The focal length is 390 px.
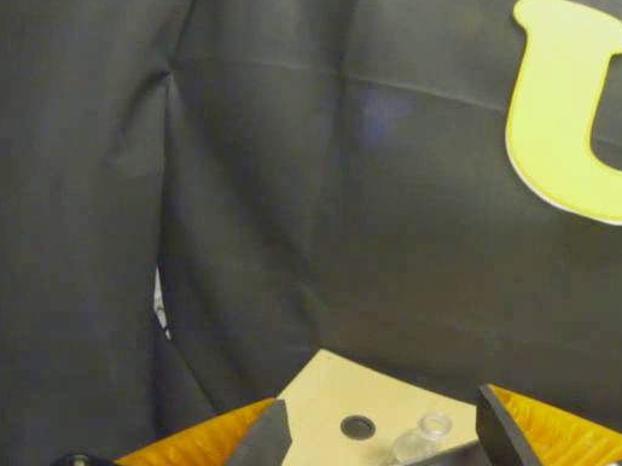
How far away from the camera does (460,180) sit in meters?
0.53

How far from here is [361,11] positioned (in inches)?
20.25

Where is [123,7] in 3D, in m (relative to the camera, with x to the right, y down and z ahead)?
(-0.334, -0.406, 0.481)

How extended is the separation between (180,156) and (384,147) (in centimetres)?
38.8

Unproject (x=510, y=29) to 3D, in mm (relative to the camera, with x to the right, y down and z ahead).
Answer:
(273, -336, 428)

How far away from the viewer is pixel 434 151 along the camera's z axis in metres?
0.54

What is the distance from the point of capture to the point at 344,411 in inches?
24.57

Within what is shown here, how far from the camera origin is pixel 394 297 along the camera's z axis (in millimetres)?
642

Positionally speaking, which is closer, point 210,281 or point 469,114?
point 469,114

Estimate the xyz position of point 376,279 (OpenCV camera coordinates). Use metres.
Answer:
(0.109, 0.091, 0.646)

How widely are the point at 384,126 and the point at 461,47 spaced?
0.18m

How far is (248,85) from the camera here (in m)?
0.60

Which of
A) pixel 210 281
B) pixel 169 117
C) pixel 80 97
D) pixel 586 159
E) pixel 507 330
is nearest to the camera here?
pixel 586 159

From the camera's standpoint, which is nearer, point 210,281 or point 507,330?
point 507,330

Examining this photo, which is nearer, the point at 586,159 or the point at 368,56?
the point at 586,159

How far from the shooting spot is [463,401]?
0.65 metres

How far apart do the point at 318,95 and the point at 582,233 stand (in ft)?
1.58

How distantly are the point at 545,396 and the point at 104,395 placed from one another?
0.91m

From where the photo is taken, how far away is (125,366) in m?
0.73

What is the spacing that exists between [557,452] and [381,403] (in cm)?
64.0

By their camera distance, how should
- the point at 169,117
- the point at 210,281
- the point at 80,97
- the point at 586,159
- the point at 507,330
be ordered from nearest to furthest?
the point at 586,159, the point at 80,97, the point at 507,330, the point at 169,117, the point at 210,281

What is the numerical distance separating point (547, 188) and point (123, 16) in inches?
29.09

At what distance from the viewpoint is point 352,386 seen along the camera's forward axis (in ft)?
2.24
